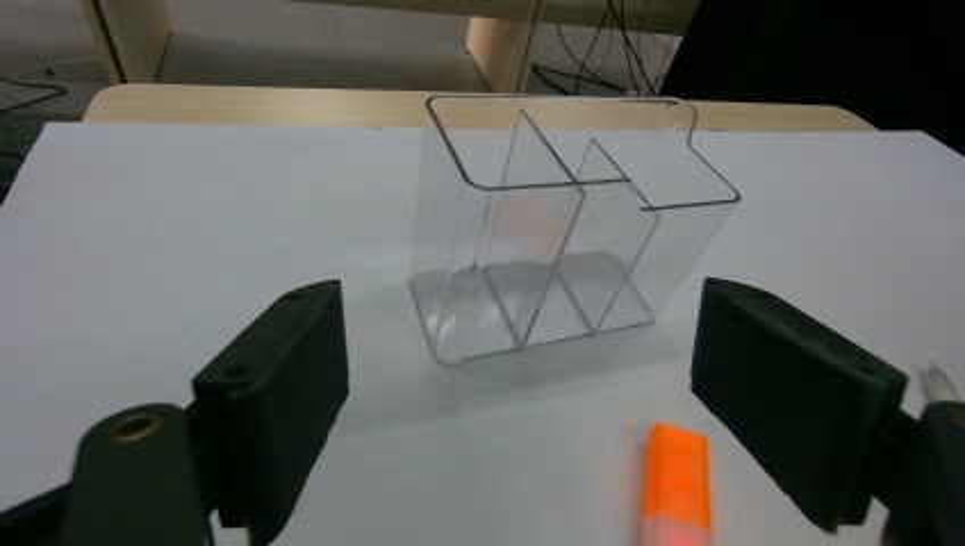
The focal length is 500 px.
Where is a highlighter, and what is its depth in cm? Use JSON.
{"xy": [681, 478], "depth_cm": 19.5}
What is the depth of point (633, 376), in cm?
24.6
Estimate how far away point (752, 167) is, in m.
0.427
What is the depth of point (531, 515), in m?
0.191
